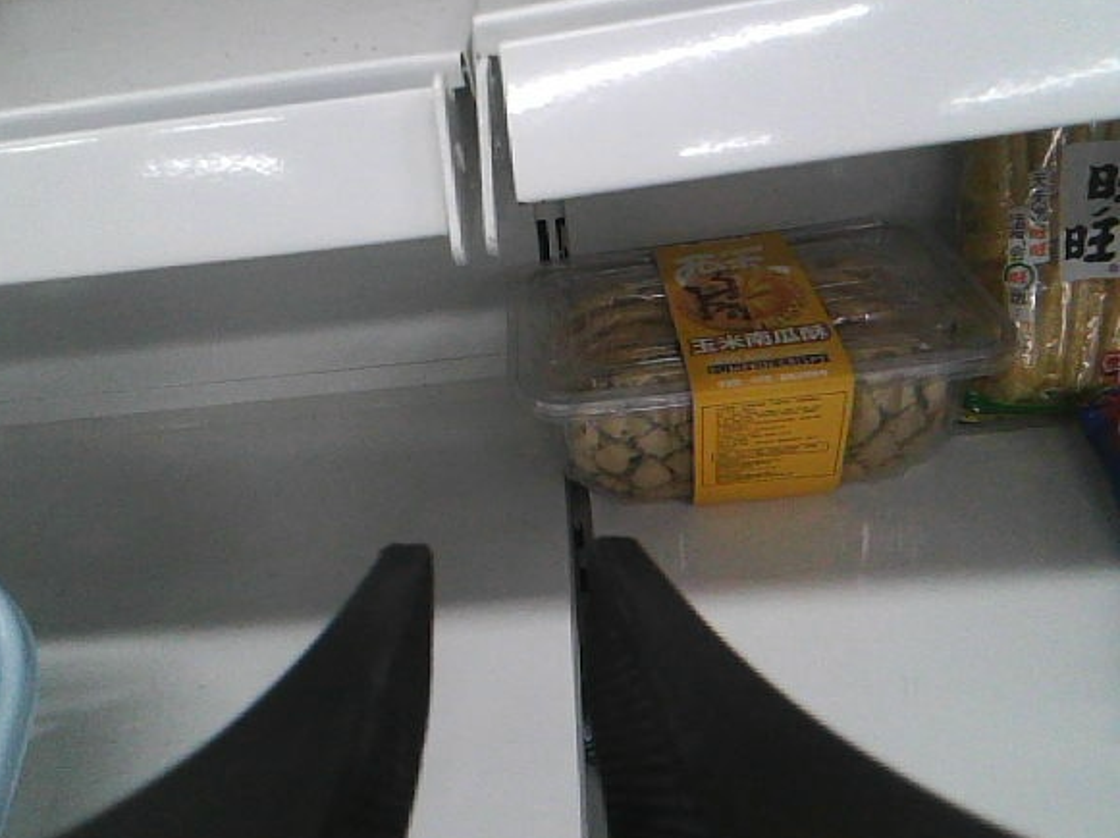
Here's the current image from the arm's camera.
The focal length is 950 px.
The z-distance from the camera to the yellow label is 45.5 centimetres.
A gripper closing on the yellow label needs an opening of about 7.4 centimetres.
